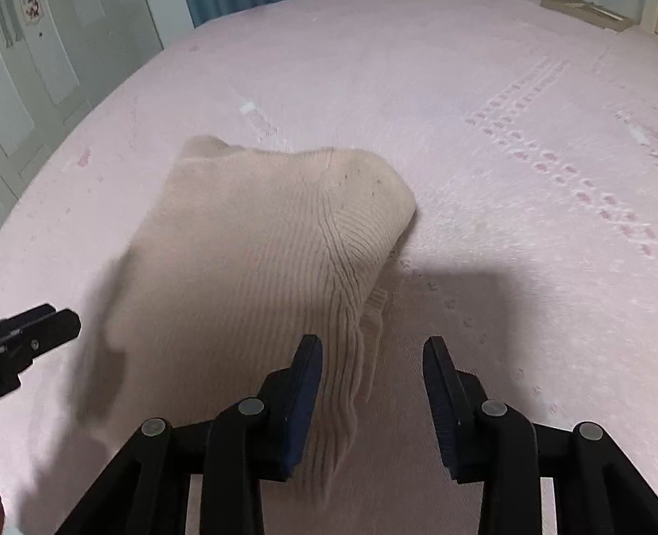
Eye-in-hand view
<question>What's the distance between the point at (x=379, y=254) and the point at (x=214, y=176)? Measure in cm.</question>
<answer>16</answer>
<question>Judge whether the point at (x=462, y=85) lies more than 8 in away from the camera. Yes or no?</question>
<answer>Yes</answer>
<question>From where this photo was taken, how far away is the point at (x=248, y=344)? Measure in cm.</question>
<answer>15</answer>
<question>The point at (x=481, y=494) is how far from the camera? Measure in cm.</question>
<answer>13</answer>
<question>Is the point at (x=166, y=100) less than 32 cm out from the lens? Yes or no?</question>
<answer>No</answer>
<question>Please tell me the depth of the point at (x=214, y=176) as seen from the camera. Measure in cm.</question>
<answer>25</answer>
